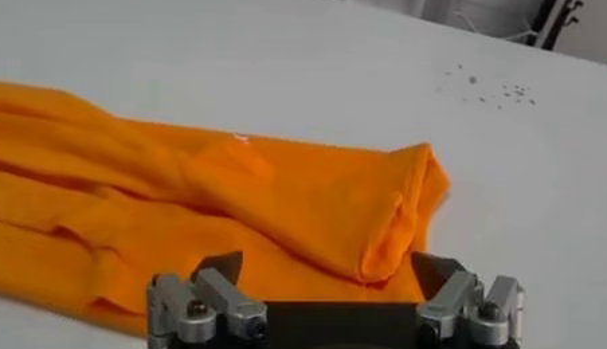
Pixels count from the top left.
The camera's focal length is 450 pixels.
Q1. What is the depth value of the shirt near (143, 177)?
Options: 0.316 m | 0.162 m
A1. 0.316 m

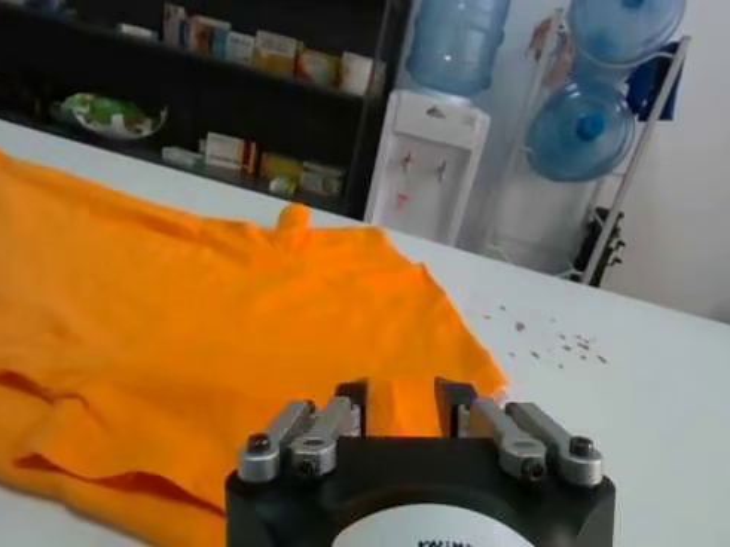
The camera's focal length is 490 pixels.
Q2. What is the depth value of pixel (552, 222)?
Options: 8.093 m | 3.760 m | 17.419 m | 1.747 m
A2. 1.747 m

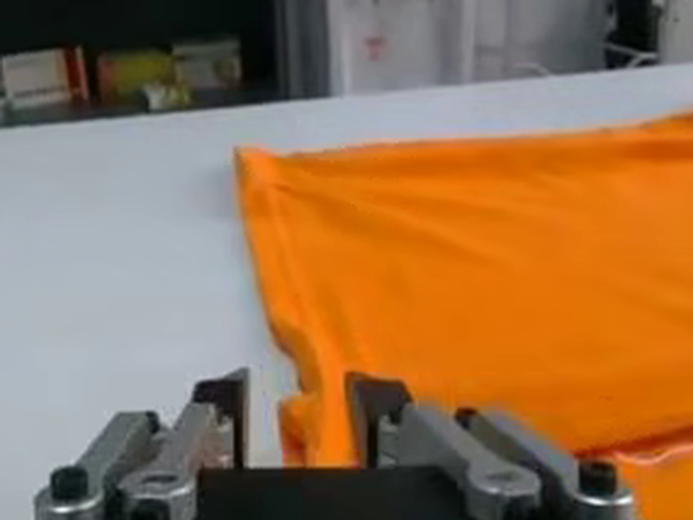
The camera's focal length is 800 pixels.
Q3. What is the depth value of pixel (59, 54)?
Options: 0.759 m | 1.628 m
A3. 1.628 m

